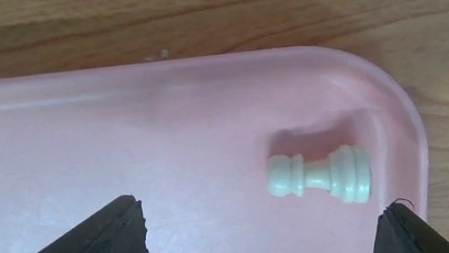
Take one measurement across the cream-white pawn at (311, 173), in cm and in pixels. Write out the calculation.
True span: about 2.7 cm
Opposite edges: (267, 173), (370, 173)
Span in pixels = 370 - 267 = 103 px
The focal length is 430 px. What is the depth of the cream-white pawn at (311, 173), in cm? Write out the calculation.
Depth = focal length * true span / span in pixels = 430 * 2.7 / 103 = 11.3 cm
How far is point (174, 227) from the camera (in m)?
0.13
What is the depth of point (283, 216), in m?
0.13
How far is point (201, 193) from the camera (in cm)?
12.4
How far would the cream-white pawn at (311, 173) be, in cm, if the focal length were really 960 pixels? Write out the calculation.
Depth = focal length * true span / span in pixels = 960 * 2.7 / 103 = 25.2 cm
